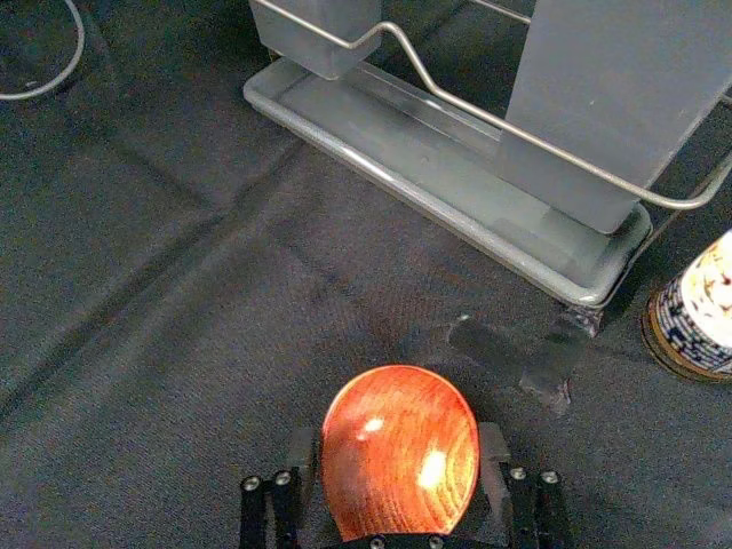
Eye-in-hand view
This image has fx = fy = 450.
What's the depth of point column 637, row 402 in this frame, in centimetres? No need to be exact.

19 cm.

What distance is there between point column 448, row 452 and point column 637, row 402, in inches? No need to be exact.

4 in.

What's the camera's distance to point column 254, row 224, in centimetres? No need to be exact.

25 cm.

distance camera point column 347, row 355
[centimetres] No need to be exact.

22 cm.

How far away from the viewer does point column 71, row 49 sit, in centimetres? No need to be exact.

33 cm.

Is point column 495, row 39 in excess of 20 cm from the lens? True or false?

True.

